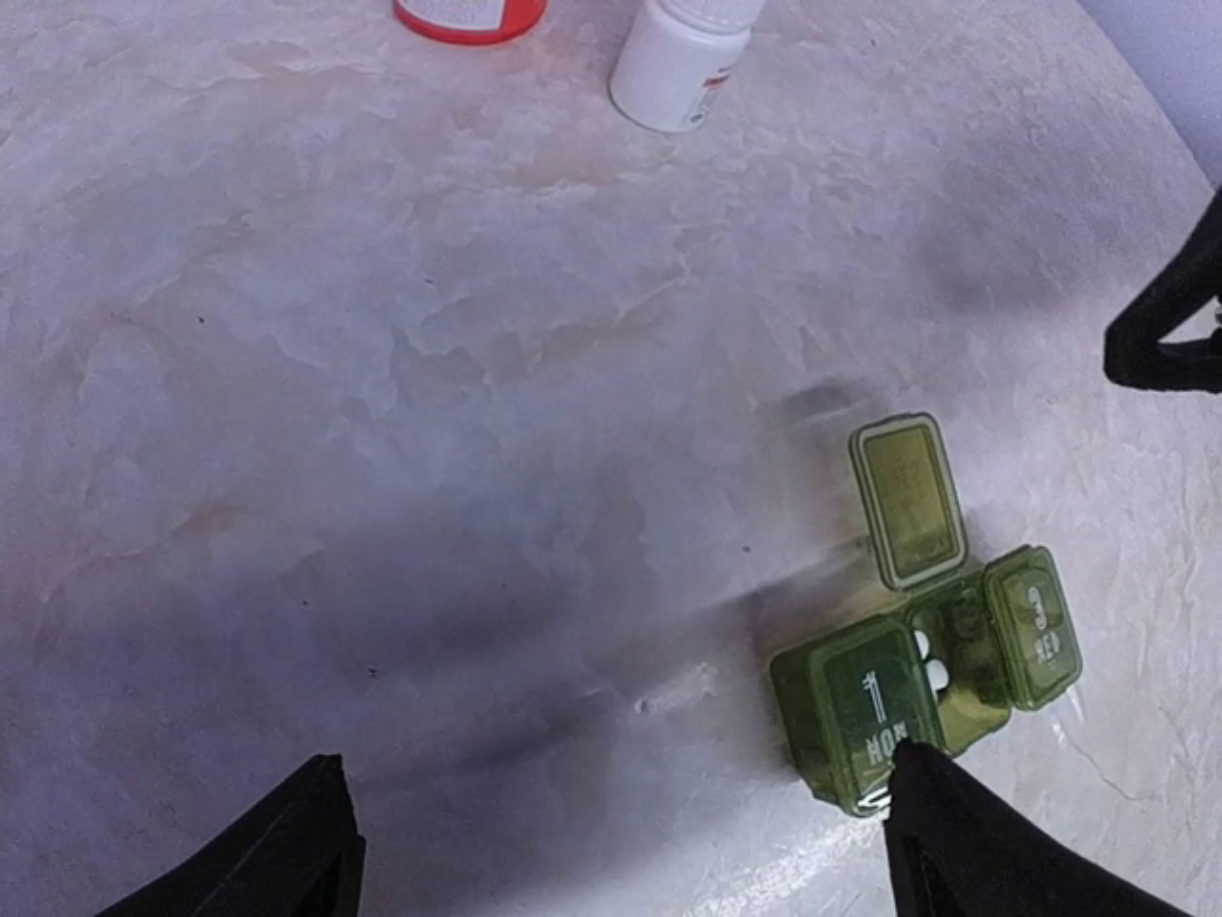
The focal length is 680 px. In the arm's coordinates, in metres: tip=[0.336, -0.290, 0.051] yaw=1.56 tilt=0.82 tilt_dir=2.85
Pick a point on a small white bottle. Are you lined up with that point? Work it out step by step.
Small white bottle: at (684, 46)
Where the gripper would land if lowered straight down: (563, 763)
Error right in the picture ≈ 0.024 m
Error up in the picture ≈ 0.176 m
Picture right, in the arm's axes = (cos(yaw), sin(yaw)) = (cos(1.56), sin(1.56)) = (0.011, 1.000)
Picture up, in the arm's axes = (-sin(yaw), cos(yaw)) = (-1.000, 0.011)
Move = error right × picture right + error up × picture up = 0.024 × (0.011, 1.000) + 0.176 × (-1.000, 0.011) = (-0.176, 0.026) m
New position = tip + move = (0.336, -0.290) + (-0.176, 0.026) = (0.160, -0.264) m
Distance to move = √((-0.176)² + 0.026²) = 0.178 m
Lined up (within 0.02 m)? 0.178 ≥ 0.02, so no
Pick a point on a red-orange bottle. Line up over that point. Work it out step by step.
Red-orange bottle: at (506, 27)
Where the gripper would land if lowered straight down: (563, 763)
Error right in the picture ≈ -0.023 m
Error up in the picture ≈ 0.207 m
Picture right, in the arm's axes = (cos(yaw), sin(yaw)) = (cos(1.56), sin(1.56)) = (0.011, 1.000)
Picture up, in the arm's axes = (-sin(yaw), cos(yaw)) = (-1.000, 0.011)
Move = error right × picture right + error up × picture up = -0.023 × (0.011, 1.000) + 0.207 × (-1.000, 0.011) = (-0.207, -0.021) m
New position = tip + move = (0.336, -0.290) + (-0.207, -0.021) = (0.129, -0.311) m
Distance to move = √((-0.207)² + (-0.021)²) = 0.208 m
Lined up before the move (within 0.02 m)? 0.208 ≥ 0.02, so no
